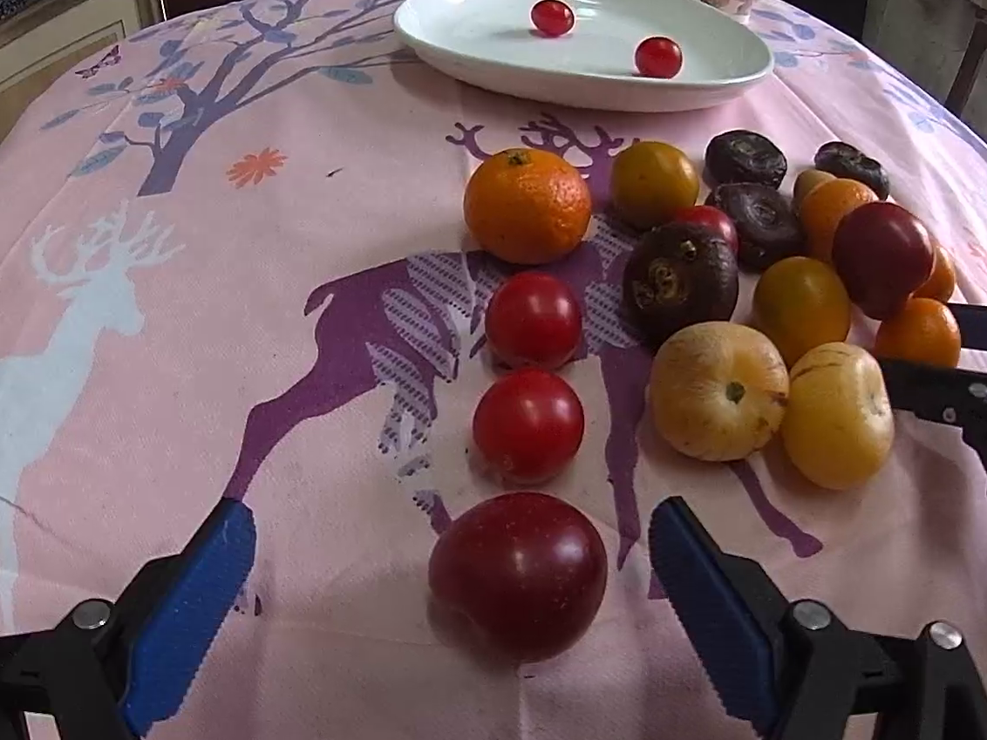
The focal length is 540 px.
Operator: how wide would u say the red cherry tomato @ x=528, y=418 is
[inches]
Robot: Roughly 1.1 inches.
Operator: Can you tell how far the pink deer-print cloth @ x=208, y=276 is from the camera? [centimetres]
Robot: The depth is 20.3 centimetres.
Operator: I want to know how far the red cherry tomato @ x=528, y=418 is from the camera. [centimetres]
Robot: The camera is 13.2 centimetres from the red cherry tomato @ x=528, y=418.
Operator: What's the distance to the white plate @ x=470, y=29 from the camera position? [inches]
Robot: Approximately 13.3 inches.
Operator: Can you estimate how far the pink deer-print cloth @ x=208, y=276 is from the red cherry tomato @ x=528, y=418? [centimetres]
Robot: Somewhere around 14.7 centimetres.
